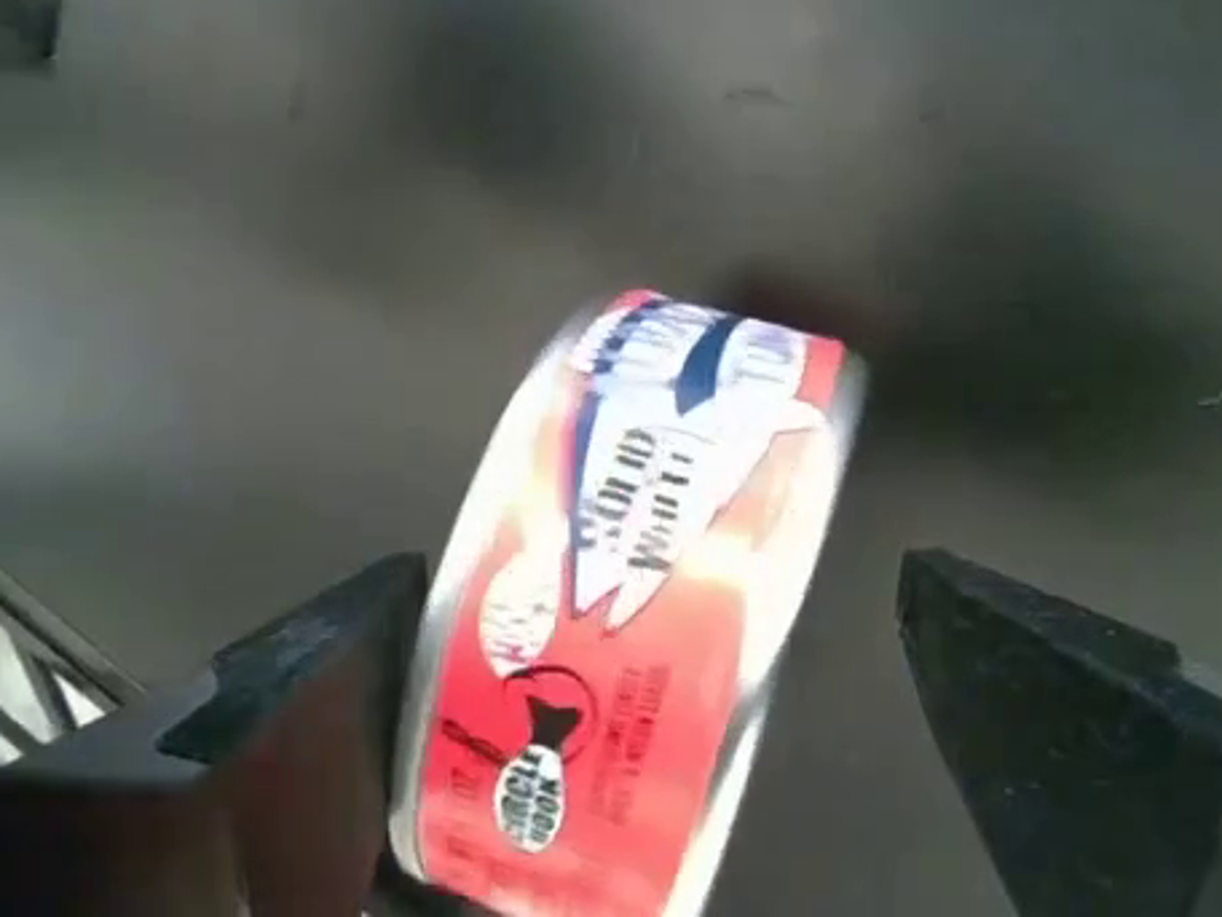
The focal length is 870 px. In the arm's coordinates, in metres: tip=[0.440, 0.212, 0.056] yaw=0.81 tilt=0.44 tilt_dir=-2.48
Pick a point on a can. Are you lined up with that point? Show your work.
Can: at (633, 551)
Going straight down, the gripper lands at: (673, 583)
Error right in the picture ≈ 0.002 m
Error up in the picture ≈ 0.011 m
Picture right, in the arm's axes = (cos(yaw), sin(yaw)) = (cos(0.81), sin(0.81)) = (0.689, 0.724)
Picture up, in the arm's axes = (-sin(yaw), cos(yaw)) = (-0.724, 0.689)
Move = error right × picture right + error up × picture up = 0.002 × (0.689, 0.724) + 0.011 × (-0.724, 0.689) = (-0.007, 0.009) m
Target = tip + move = (0.440, 0.212) + (-0.007, 0.009) = (0.433, 0.221) m
Length of the move = √((-0.007)² + 0.009²) = 0.011 m
Lined up (within 0.02 m)? 0.011 < 0.02, so yes
